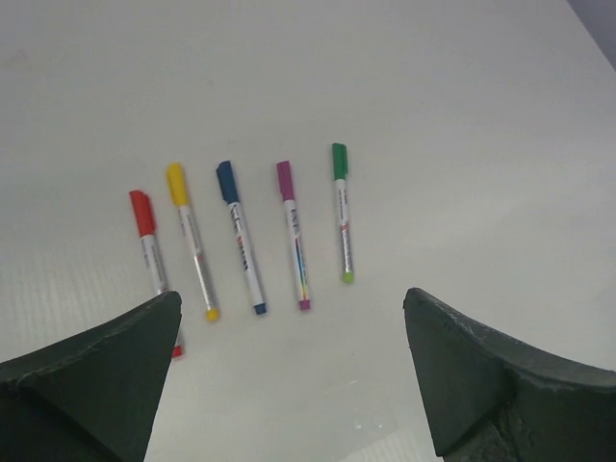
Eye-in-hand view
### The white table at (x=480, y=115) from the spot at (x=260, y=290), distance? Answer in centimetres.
33.7

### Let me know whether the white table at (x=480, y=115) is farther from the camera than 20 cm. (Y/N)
Y.

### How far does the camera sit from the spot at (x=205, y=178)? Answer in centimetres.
34.2

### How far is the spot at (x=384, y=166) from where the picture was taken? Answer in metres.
0.390

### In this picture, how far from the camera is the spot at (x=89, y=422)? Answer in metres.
0.086

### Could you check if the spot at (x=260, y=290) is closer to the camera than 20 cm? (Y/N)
N.

